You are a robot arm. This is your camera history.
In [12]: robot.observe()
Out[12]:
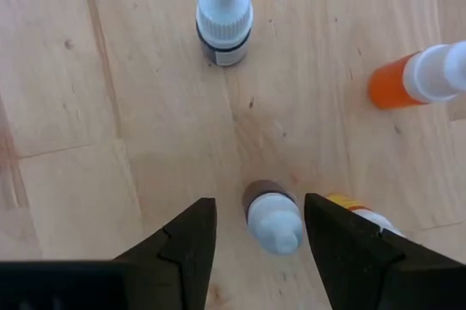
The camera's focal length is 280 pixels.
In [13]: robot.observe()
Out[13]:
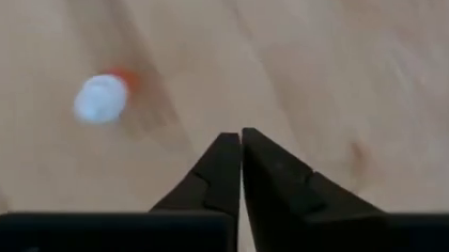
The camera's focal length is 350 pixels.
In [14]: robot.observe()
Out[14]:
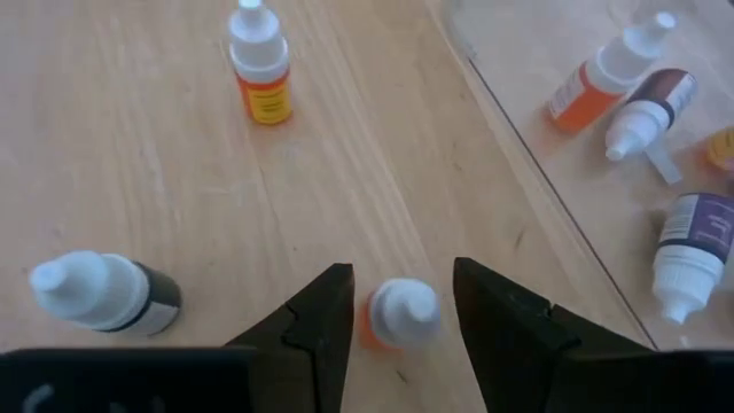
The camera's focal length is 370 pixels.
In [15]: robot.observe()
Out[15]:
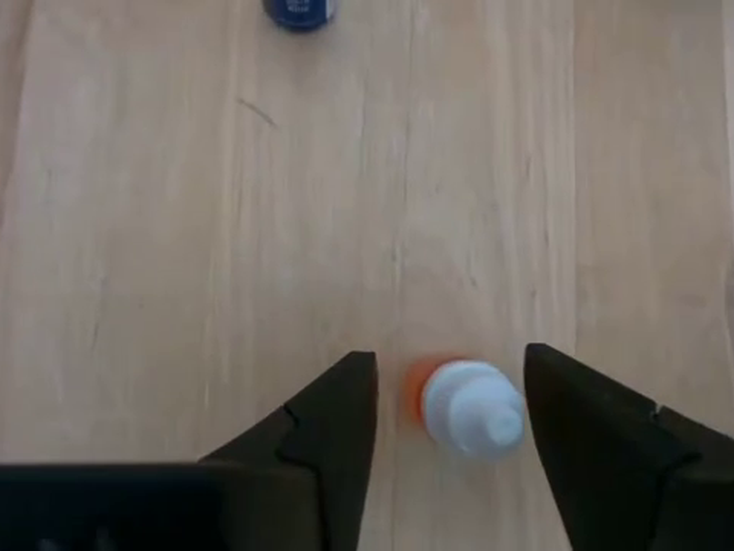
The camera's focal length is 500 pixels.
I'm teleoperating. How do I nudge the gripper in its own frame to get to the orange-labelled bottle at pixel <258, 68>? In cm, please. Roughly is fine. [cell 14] Left: 4 centimeters, then up: 6 centimeters, then forward: 3 centimeters
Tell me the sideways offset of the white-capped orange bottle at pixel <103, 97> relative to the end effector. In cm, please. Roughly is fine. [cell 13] Left: 5 centimeters
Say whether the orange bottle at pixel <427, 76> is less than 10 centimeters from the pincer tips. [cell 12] Yes
